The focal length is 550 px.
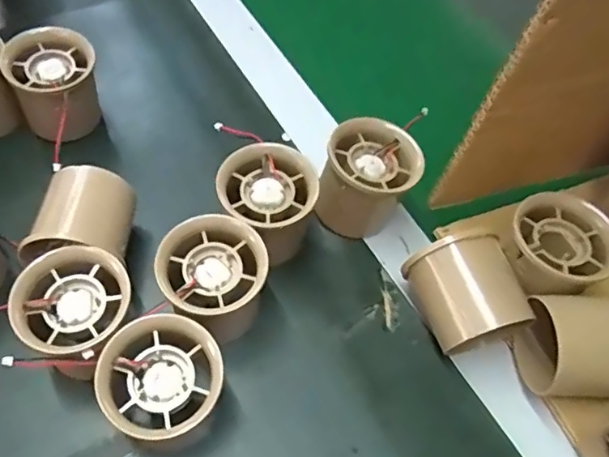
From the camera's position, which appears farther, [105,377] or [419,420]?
[419,420]

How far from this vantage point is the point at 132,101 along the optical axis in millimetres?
460

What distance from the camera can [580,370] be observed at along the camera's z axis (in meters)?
0.284

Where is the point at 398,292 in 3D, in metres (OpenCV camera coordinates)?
(0.055, 0.038, 0.329)

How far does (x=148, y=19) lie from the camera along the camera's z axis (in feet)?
1.452

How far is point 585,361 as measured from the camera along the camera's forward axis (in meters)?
0.282

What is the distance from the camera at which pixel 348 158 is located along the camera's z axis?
0.326 m

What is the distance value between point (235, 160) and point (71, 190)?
9.1 centimetres

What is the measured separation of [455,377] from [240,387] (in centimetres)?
11.5

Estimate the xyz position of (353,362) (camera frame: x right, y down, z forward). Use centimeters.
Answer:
(2.7, 7.4, 30.4)

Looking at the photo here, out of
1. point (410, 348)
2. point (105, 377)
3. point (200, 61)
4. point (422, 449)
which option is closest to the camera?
point (105, 377)

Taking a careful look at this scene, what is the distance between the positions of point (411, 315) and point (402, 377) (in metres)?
0.038

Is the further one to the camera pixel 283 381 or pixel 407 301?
pixel 407 301

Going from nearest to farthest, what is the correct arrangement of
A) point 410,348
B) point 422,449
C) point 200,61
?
point 422,449, point 410,348, point 200,61

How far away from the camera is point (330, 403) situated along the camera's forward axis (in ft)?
0.955

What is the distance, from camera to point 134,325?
0.251m

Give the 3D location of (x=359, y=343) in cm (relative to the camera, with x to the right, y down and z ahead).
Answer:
(3.1, 6.5, 31.1)

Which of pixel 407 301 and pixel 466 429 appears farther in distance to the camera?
pixel 407 301

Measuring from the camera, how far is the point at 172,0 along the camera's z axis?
433 millimetres

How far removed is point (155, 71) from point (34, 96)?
0.465 ft

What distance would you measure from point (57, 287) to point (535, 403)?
0.856ft

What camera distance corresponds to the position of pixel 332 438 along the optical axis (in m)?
0.284

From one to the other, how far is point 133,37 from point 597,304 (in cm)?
38.6
